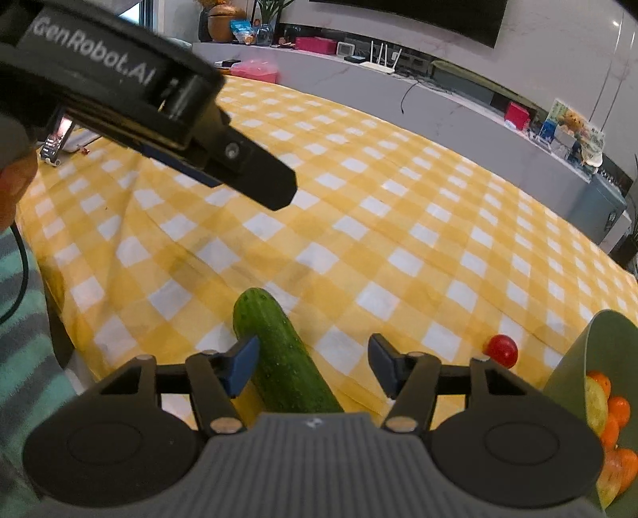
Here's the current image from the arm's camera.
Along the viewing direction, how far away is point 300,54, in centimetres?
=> 161.2 cm.
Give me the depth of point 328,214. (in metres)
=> 0.296 m.
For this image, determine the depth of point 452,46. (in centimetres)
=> 129.0 cm.
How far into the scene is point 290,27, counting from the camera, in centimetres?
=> 178.3 cm.
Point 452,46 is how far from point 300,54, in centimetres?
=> 98.3 cm.
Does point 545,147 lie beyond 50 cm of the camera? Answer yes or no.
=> Yes.
